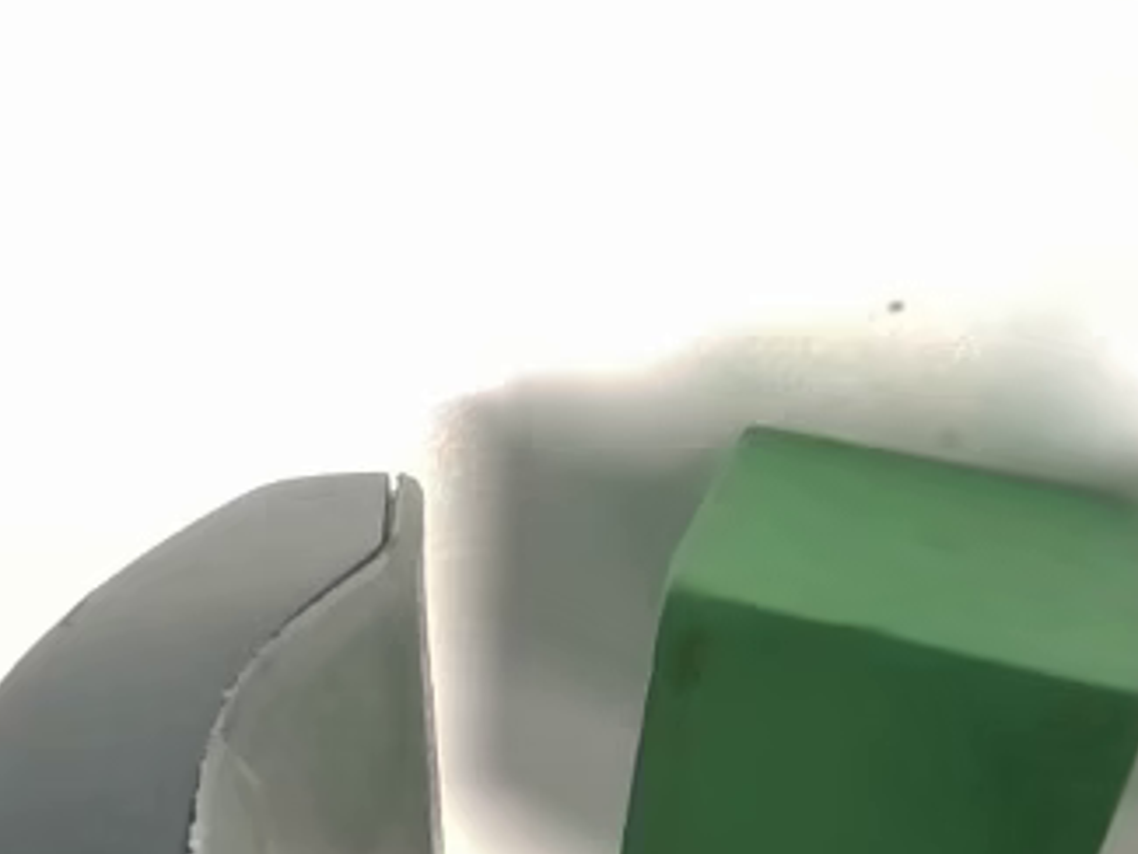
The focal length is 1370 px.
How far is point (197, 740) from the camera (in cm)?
8.6
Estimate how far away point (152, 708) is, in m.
0.09
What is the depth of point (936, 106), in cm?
12.3
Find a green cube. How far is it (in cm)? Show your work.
Pixel: (905, 649)
Opposite edges: (657, 672), (1122, 788)
Size in the image = sqrt((1122 - 657)^2 + (788 - 672)^2) = 479 px
Physical size: about 3.9 cm
Distance = focal length * physical size / size in the image = 1370 * 3.9 / 479 = 11.2 cm
